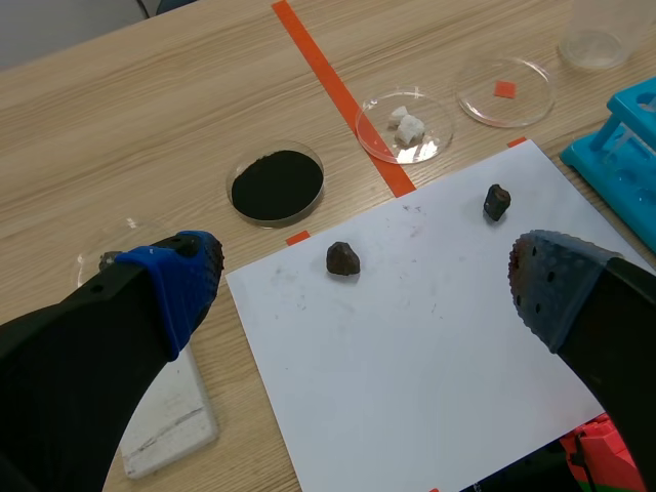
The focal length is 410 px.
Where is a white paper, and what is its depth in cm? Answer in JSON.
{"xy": [410, 359], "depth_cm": 28.8}
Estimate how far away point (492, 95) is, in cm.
39.3
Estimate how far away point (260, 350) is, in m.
0.301
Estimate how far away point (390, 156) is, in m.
0.371
